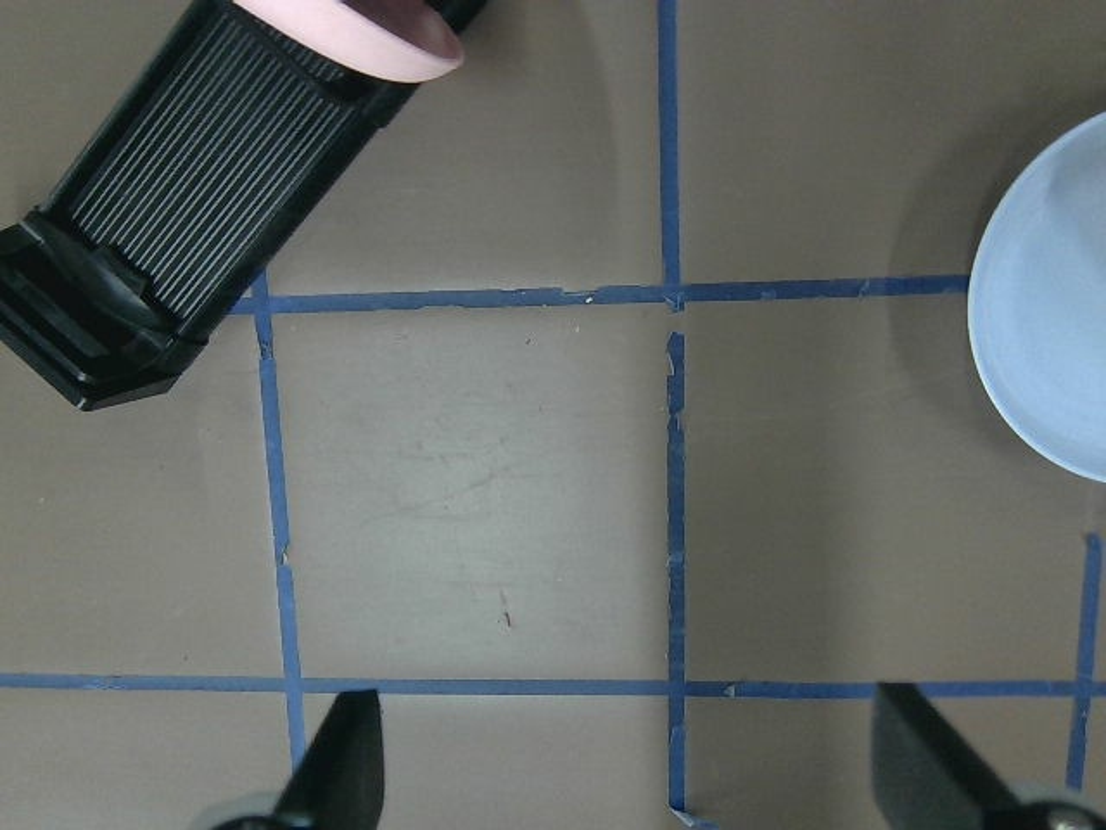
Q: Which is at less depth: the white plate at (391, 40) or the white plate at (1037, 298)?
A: the white plate at (391, 40)
